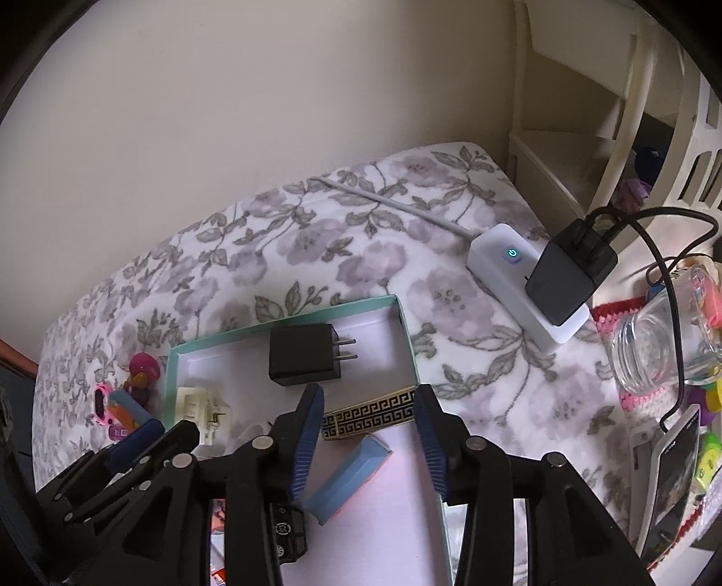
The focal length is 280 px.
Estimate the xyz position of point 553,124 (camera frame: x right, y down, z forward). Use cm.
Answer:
(31.3, -32.5, 29.9)

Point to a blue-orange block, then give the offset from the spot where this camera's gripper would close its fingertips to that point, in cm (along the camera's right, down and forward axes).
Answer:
[348, 478], offset (-1.2, 5.9, 1.6)

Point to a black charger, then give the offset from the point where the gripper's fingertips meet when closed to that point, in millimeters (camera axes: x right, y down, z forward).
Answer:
[303,354], offset (-48, -9, 74)

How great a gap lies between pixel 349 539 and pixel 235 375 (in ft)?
0.571

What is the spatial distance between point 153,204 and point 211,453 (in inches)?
15.52

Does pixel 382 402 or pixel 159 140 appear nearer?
pixel 382 402

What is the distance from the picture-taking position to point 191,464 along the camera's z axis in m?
0.060

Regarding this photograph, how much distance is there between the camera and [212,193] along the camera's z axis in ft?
1.152

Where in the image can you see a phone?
[673,473]

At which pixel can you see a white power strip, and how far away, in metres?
(519, 282), 0.195 metres

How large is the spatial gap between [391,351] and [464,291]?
0.083 meters

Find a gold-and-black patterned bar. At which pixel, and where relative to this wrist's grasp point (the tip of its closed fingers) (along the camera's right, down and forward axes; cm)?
(371, 416), offset (0.2, 2.6, 4.0)

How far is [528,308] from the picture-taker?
18.7 cm

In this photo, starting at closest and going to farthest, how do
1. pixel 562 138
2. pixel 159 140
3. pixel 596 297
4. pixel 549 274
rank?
pixel 549 274 → pixel 596 297 → pixel 159 140 → pixel 562 138

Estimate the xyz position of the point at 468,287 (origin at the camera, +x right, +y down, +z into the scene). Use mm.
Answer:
(90, -27, 233)

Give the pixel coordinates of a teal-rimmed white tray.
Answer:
[400,322]

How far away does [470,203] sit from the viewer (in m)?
0.277

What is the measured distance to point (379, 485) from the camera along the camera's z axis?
0.175 metres

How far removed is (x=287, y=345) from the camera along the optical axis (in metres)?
0.208

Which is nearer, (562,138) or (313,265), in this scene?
(313,265)

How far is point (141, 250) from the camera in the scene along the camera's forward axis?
382mm

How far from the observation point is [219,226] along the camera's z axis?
1.131 ft

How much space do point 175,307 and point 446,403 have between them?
1.076 ft
